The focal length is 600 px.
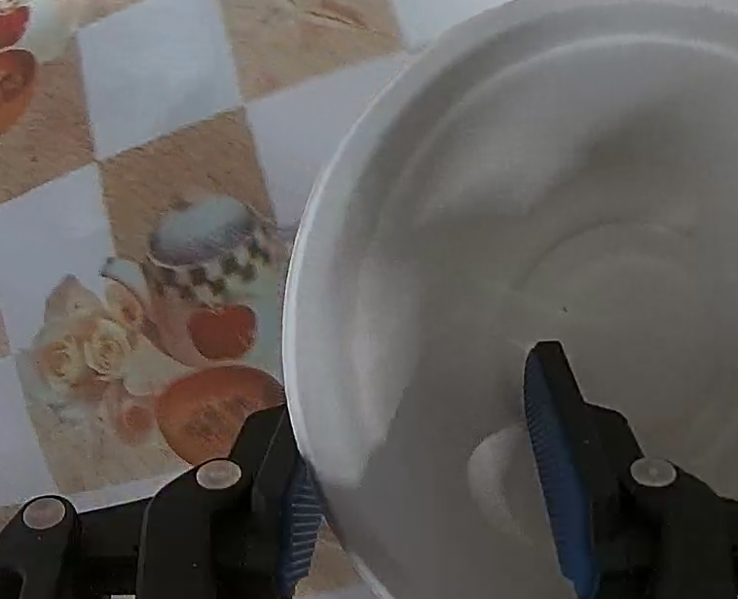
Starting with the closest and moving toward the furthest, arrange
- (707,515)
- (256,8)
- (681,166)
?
1. (707,515)
2. (681,166)
3. (256,8)

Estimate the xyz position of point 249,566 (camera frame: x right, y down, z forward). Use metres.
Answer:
(-0.017, 0.037, 0.075)

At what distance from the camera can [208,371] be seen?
21.3 centimetres

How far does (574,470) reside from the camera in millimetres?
83

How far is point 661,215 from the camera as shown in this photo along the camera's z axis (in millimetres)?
138

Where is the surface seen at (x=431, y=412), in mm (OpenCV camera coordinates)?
(14, 26, 133)

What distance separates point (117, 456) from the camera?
217mm

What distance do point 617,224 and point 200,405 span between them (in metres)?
0.157

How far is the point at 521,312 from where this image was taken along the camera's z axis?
13.8 centimetres

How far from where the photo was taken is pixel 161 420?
0.706ft

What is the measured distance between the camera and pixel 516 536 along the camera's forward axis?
0.128 m

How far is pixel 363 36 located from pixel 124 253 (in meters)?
0.122

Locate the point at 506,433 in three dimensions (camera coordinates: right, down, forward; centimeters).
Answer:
(3.1, 3.1, 13.3)

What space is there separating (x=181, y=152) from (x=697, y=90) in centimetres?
17.6

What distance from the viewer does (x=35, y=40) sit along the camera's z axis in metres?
0.217

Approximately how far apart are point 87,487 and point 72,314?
0.232 ft

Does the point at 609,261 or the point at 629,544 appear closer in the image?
the point at 629,544

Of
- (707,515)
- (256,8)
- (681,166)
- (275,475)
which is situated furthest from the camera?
(256,8)

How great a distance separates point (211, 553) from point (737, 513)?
7.5 centimetres

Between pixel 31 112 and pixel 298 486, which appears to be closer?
pixel 298 486

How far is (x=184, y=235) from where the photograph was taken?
0.699ft
